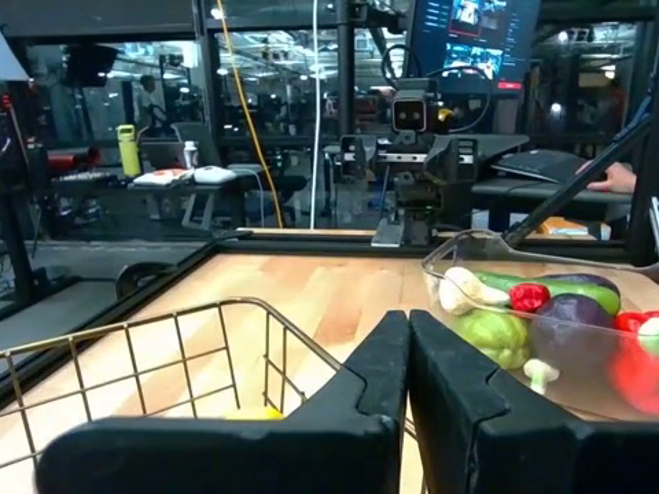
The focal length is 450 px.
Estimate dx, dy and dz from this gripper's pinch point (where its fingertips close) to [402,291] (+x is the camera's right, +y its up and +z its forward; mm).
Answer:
(84, -43, 512)

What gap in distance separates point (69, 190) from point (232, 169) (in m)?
0.77

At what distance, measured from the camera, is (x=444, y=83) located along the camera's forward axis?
1.12 metres

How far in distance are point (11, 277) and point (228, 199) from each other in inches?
59.42

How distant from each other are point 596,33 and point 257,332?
3.66m

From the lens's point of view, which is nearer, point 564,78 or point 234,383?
point 234,383

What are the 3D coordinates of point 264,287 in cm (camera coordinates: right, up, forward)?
(-9.2, -5.9, 65.3)

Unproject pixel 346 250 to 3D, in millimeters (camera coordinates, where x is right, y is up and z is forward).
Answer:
(32, -6, 776)

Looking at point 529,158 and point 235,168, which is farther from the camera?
point 235,168

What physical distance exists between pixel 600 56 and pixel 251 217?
2788 millimetres

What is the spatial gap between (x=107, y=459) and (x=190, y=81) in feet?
11.65

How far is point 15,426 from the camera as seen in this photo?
384mm

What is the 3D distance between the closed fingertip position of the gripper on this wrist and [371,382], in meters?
0.04

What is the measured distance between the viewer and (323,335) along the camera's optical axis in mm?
508

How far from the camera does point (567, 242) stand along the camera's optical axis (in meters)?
0.73

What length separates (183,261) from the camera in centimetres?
72.5

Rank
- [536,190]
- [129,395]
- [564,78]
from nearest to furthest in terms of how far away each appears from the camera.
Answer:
1. [129,395]
2. [536,190]
3. [564,78]

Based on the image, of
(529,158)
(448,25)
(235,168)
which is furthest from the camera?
(235,168)

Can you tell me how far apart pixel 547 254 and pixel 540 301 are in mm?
369

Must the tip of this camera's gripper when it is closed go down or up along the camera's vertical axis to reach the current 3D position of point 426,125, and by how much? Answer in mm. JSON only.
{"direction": "up", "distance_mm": 181}

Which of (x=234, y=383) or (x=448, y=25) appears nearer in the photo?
(x=234, y=383)

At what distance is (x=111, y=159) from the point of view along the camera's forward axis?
2542 millimetres

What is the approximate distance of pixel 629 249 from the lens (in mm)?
682

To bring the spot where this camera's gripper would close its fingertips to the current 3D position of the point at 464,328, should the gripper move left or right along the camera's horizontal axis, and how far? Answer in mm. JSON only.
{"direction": "right", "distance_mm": 110}

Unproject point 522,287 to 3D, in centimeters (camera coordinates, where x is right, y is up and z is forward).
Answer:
(18.2, -3.8, 40.3)

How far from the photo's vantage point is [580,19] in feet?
10.07

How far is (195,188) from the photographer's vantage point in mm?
2180
